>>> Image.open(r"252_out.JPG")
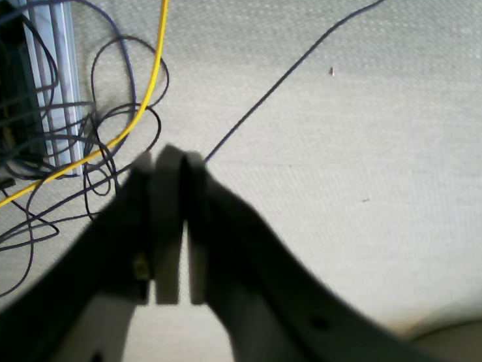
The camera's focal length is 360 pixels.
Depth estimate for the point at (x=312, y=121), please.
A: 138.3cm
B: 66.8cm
B
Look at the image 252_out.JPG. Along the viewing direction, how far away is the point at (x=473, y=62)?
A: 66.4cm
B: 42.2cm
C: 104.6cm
A
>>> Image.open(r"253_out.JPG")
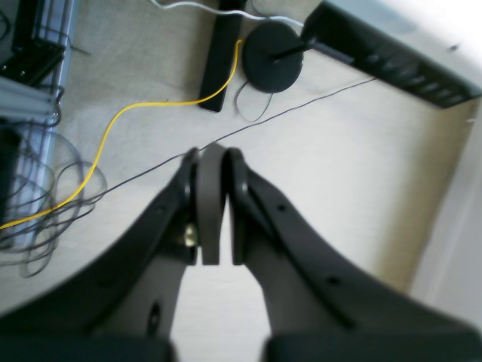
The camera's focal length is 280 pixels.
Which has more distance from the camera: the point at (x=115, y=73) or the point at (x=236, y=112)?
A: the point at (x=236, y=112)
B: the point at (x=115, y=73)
A
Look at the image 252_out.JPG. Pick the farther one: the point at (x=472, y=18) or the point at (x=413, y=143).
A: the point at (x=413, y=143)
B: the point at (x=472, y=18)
A
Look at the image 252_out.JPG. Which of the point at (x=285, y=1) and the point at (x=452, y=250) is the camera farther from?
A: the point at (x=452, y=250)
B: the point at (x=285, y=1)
A
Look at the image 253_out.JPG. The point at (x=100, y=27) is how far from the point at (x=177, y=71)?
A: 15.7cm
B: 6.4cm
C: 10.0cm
A
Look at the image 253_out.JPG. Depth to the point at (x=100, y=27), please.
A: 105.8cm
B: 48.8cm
B
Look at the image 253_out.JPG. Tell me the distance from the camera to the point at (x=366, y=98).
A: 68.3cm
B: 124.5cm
A
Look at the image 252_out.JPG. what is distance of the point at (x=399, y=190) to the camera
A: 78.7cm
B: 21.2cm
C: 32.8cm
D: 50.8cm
A
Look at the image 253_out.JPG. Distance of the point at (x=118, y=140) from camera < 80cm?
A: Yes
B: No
A
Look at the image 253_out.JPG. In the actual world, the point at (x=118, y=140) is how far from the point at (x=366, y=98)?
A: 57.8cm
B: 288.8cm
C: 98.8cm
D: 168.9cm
A
